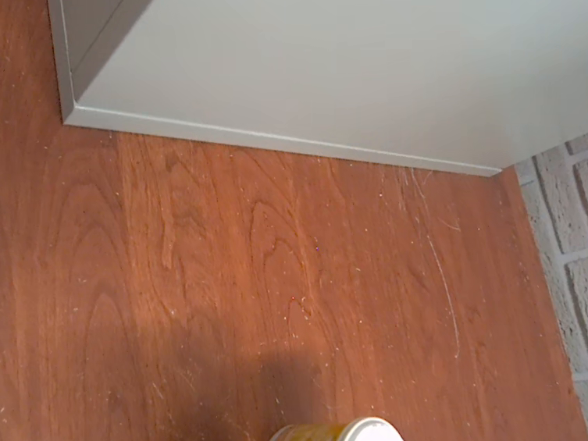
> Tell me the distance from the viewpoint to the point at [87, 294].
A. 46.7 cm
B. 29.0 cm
B
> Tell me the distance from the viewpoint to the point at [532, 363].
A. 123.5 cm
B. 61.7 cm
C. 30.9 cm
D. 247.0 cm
B
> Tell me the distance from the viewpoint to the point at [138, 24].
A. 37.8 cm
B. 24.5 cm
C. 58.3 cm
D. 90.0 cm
B
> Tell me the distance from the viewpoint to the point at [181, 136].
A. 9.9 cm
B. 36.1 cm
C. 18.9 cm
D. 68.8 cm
B
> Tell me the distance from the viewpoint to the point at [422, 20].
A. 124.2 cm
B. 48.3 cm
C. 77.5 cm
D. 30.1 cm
D
